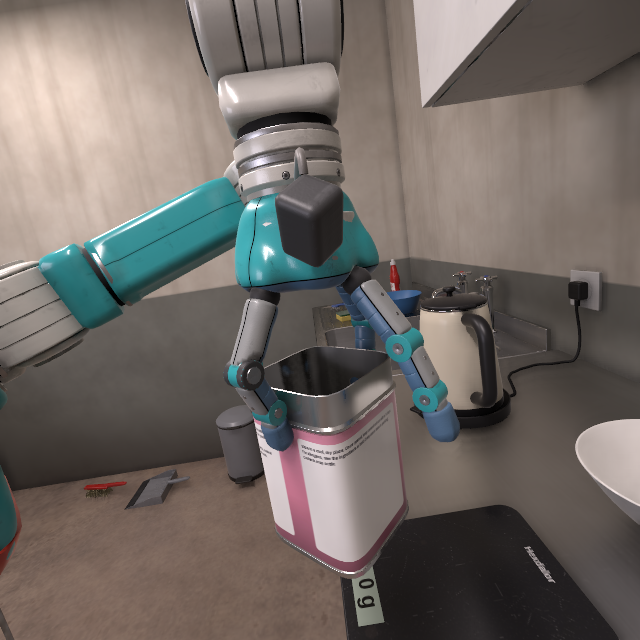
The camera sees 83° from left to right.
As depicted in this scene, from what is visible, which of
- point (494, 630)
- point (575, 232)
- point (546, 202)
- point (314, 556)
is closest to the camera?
point (314, 556)

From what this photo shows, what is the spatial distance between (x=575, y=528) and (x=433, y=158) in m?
1.484

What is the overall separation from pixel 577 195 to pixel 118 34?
224.5 centimetres

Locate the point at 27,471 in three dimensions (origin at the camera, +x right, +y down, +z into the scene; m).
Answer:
(-1.886, 0.977, 2.312)

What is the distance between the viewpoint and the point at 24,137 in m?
1.911

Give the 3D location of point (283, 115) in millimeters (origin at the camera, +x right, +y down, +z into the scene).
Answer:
(-18, -99, 173)

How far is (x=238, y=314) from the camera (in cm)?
216.0

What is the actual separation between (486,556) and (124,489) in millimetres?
2379

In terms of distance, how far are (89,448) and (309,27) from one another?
2.763m

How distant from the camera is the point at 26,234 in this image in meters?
2.012

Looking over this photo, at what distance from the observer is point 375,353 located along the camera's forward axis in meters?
0.241

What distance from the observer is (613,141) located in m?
0.680

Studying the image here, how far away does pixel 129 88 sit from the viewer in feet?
6.183

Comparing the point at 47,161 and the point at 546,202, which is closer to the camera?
the point at 546,202

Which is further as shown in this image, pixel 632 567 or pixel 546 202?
pixel 546 202

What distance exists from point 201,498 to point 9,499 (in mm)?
1846

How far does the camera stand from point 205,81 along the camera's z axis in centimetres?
189.4

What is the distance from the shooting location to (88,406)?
2.239 metres

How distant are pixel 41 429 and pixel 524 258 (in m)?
2.779

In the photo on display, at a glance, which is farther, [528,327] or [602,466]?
[528,327]

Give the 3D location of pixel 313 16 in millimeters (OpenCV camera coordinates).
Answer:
(-3, -137, 162)

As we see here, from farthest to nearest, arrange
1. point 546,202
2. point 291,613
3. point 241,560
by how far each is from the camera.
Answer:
1. point 241,560
2. point 291,613
3. point 546,202

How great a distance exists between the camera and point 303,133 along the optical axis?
0.173 meters
